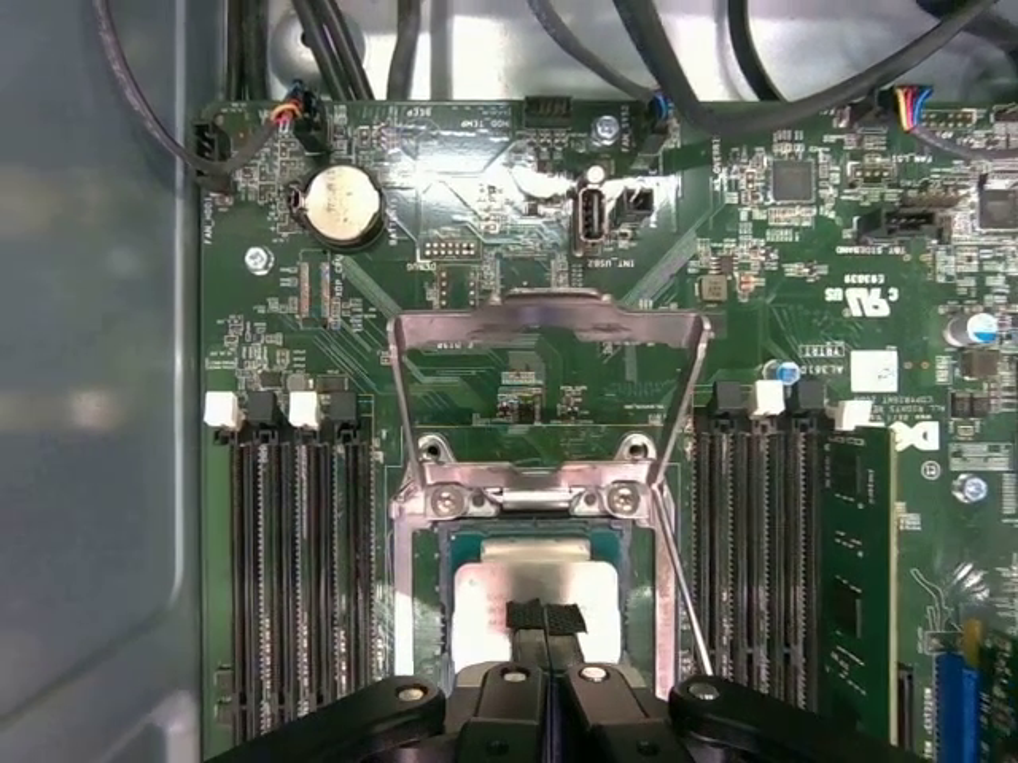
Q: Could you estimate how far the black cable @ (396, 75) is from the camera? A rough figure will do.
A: around 19 cm
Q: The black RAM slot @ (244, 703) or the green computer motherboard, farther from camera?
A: the black RAM slot
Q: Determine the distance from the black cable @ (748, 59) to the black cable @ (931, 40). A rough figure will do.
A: around 4 cm
